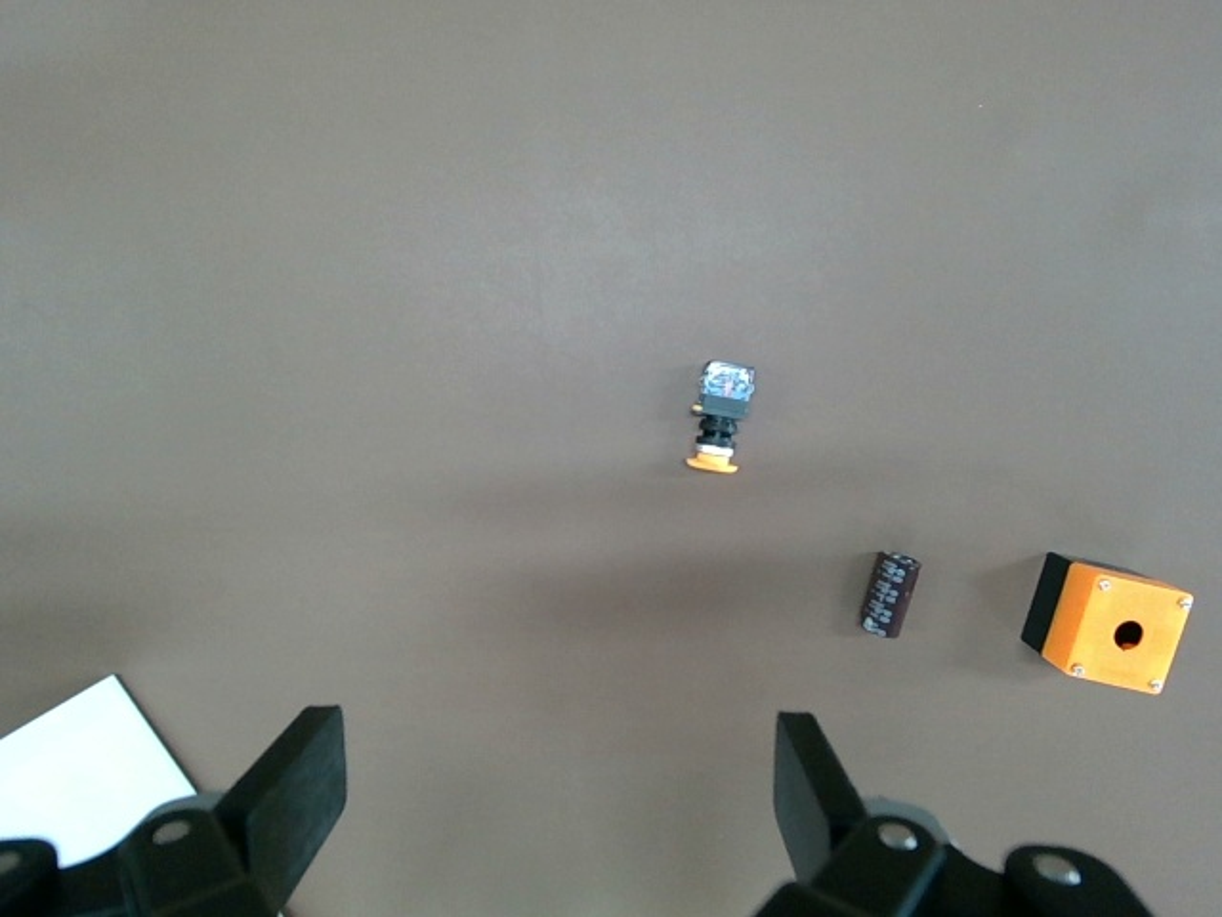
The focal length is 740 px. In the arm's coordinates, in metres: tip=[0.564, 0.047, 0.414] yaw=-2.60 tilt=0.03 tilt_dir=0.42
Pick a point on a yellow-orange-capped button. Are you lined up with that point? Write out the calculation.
Yellow-orange-capped button: at (722, 413)
Going straight down, the gripper lands at: (613, 478)
Gap right in the image: about 0.081 m
Gap up in the image: about 0.051 m
Image right, in the arm's axes = (cos(yaw), sin(yaw)) = (cos(-2.60), sin(-2.60)) = (-0.857, -0.516)
Image up, in the arm's axes = (-sin(yaw), cos(yaw)) = (0.516, -0.857)
Move = gap right * image right + gap up * image up = 0.081 * (-0.857, -0.516) + 0.051 * (0.516, -0.857) = (-0.043, -0.086) m
Goal = tip + move = (0.564, 0.047) + (-0.043, -0.086) = (0.521, -0.039) m
Length of the move = sqrt((-0.043)^2 + (-0.086)^2) = 0.096 m
Lined up (within 0.02 m)? 0.096 >= 0.02, so no
